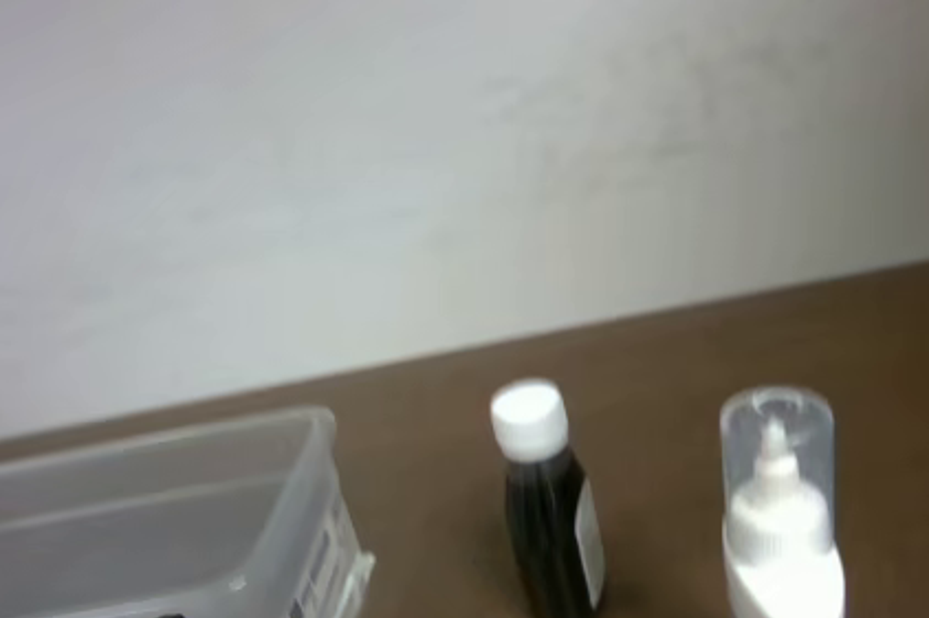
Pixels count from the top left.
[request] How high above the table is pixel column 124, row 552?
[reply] Its height is 0.033 metres.
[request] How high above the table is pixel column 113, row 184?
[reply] It's 0.196 metres up.
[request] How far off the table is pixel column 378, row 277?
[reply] Its height is 0.074 metres.
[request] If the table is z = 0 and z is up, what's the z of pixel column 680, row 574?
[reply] It's 0.000 metres up.
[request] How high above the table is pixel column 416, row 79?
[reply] It's 0.221 metres up.
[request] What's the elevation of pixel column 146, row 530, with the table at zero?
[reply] Its height is 0.044 metres.
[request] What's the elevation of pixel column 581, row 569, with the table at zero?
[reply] Its height is 0.033 metres.
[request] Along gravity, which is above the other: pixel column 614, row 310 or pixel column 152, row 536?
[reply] Pixel column 152, row 536 is higher.
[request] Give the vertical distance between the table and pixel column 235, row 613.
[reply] It's 0.084 metres up.
